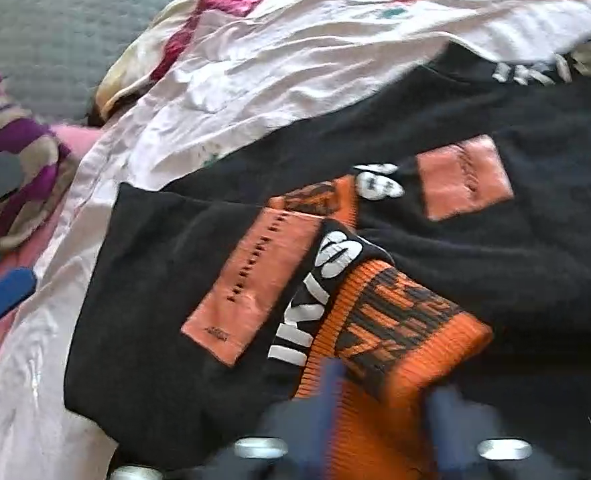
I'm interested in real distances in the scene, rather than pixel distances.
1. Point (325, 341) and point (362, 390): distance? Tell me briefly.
~1.0 inches
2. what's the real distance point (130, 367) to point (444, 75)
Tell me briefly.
I'd say 9.8 inches.
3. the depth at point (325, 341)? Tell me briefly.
Approximately 5.3 inches.
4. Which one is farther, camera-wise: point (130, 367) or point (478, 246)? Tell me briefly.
That would be point (130, 367).
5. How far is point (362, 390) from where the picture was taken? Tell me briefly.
4.5 inches, roughly.
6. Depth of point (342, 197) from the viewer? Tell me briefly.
Roughly 8.2 inches.
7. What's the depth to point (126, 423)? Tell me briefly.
Somewhere near 6.6 inches.
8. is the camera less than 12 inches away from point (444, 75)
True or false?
True.
